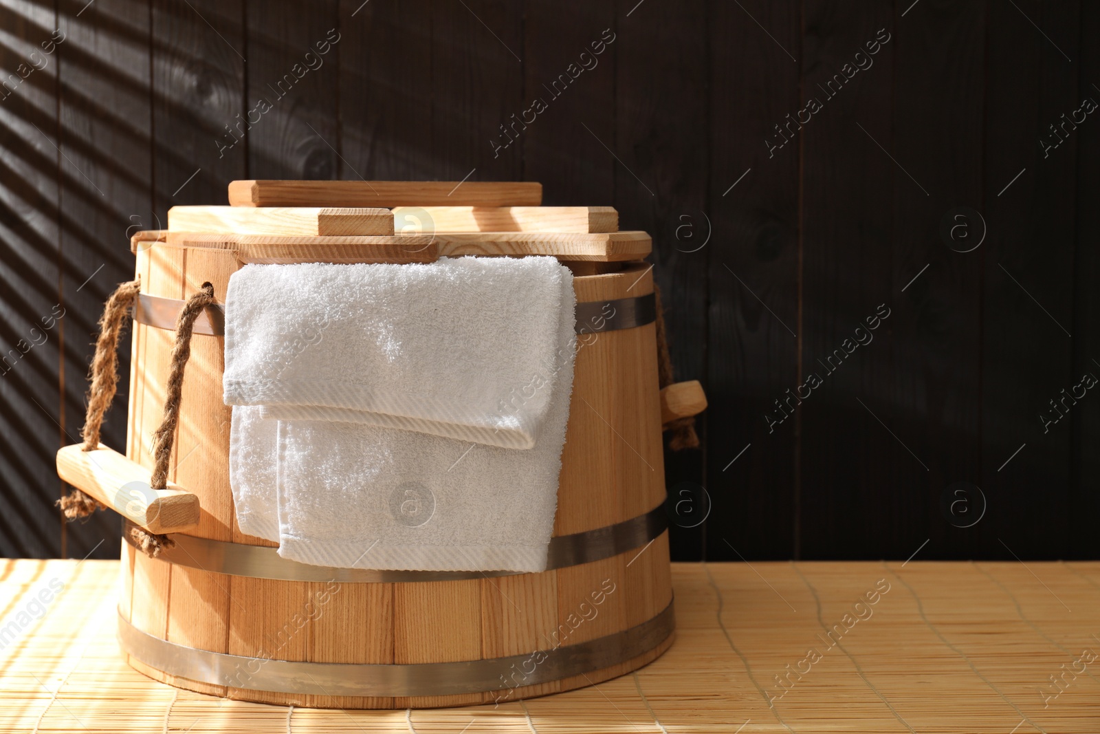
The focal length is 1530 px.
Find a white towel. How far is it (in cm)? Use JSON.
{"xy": [408, 467], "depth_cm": 97.5}
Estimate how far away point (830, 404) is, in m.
1.32
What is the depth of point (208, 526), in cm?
101.6
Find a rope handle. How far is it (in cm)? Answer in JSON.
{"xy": [110, 385], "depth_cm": 109.3}
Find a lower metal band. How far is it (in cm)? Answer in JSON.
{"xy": [396, 673], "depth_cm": 100.0}
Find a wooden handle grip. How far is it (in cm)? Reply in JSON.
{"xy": [128, 489], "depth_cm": 98.6}
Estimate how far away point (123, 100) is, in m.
1.28
